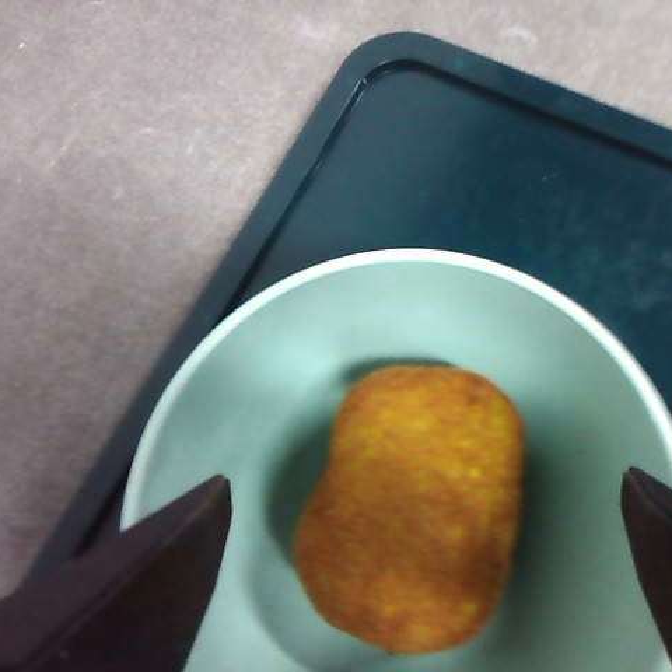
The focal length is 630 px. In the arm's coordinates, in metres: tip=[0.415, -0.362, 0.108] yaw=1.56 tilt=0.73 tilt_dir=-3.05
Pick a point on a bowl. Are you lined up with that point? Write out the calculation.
Bowl: at (252, 406)
Spot straight below the gripper: (445, 507)
Error right in the picture ≈ -0.052 m
Error up in the picture ≈ 0.027 m
Picture right, in the arm's axes = (cos(yaw), sin(yaw)) = (cos(1.56), sin(1.56)) = (0.011, 1.000)
Picture up, in the arm's axes = (-sin(yaw), cos(yaw)) = (-1.000, 0.011)
Move = error right × picture right + error up × picture up = -0.052 × (0.011, 1.000) + 0.027 × (-1.000, 0.011) = (-0.028, -0.052) m
Goal = tip + move = (0.415, -0.362) + (-0.028, -0.052) = (0.387, -0.414) m
Length of the move = √((-0.028)² + (-0.052)²) = 0.059 m
Lined up (within 0.02 m)? 0.059 ≥ 0.02, so no
